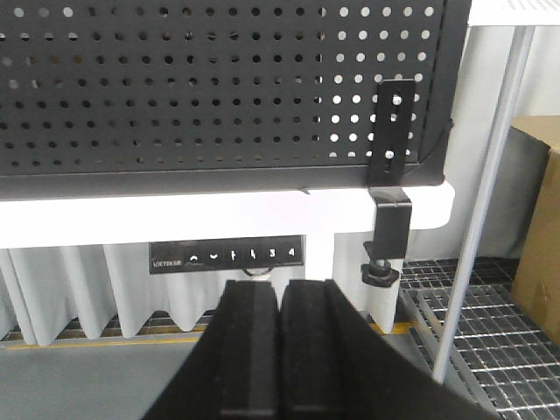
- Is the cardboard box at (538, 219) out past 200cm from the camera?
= no
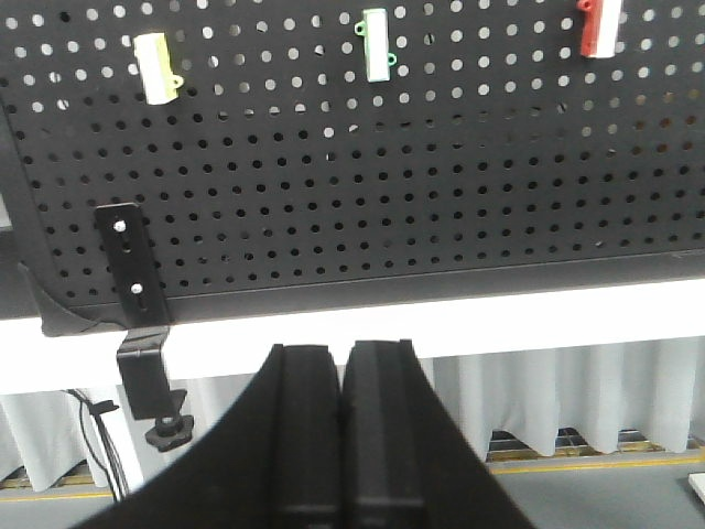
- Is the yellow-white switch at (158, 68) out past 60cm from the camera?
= no
